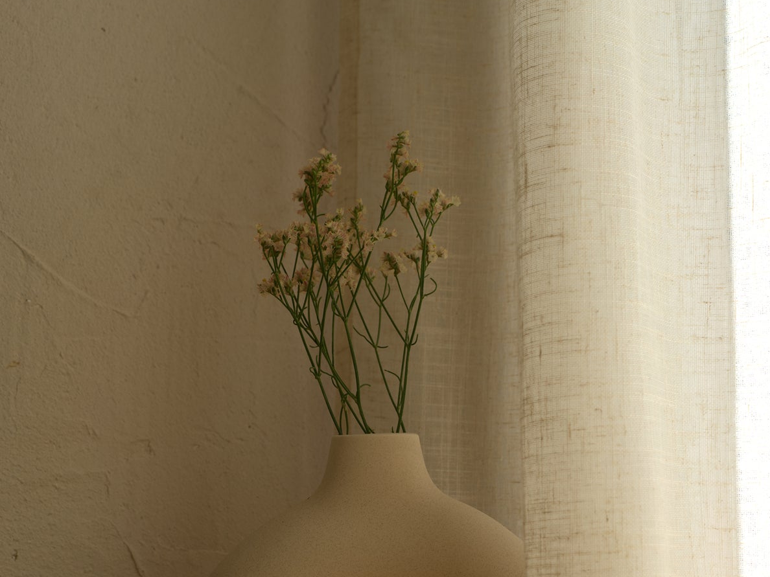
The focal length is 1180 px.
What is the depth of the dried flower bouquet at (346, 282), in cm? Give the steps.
Opposite edges: (407, 133), (336, 434)
True span: about 24.0 cm
Span in the image = sqrt((407 - 336)^2 + (434 - 133)^2) = 309 px
Distance from the camera = focal length * true span / span in the image = 1180 * 24.0 / 309 = 91.7 cm
